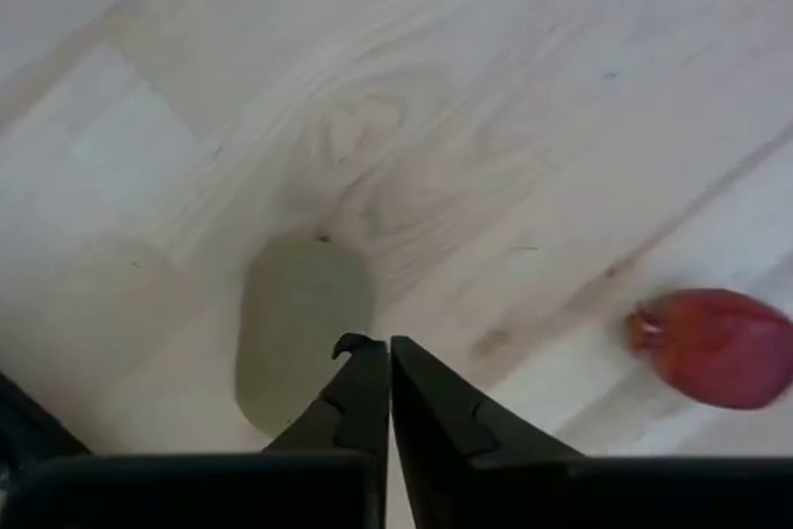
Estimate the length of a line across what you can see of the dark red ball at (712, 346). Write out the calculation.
Actual span ≈ 4.2 cm
Opposite edges: (694, 400), (731, 292)
Apparent span = √((731 - 694)² + (400 - 292)²) = 114 px
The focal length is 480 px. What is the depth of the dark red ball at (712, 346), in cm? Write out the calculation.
Depth = focal length · actual span / apparent span = 480 · 4.2 / 114 = 17.7 cm
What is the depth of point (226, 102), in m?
0.168
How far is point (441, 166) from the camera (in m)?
0.178
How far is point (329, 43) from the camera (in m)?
0.165
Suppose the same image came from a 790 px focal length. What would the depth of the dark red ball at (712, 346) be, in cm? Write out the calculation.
Depth = focal length · actual span / apparent span = 790 · 4.2 / 114 = 29.1 cm
